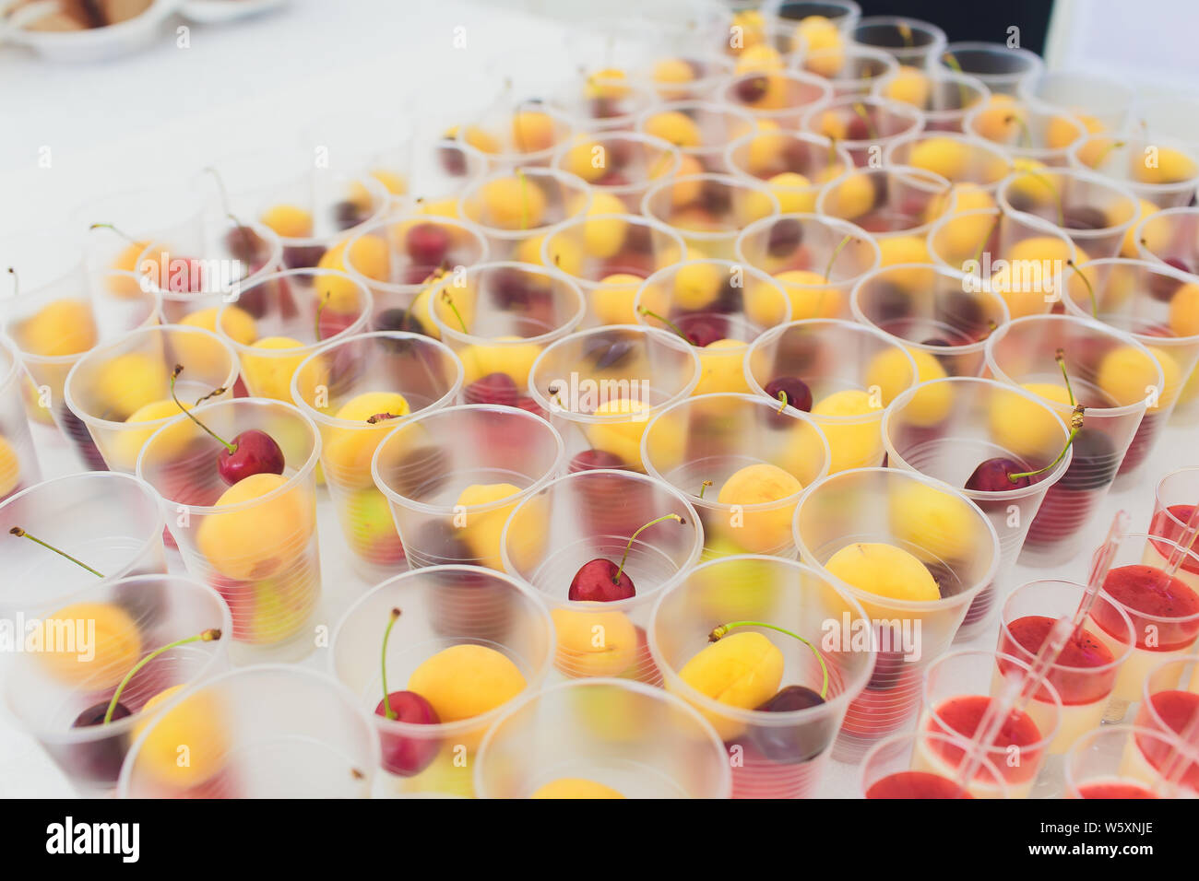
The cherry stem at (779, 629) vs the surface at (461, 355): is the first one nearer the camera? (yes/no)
yes
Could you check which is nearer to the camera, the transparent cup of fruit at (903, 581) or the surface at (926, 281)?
the transparent cup of fruit at (903, 581)
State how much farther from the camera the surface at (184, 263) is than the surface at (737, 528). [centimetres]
about 16.6 cm
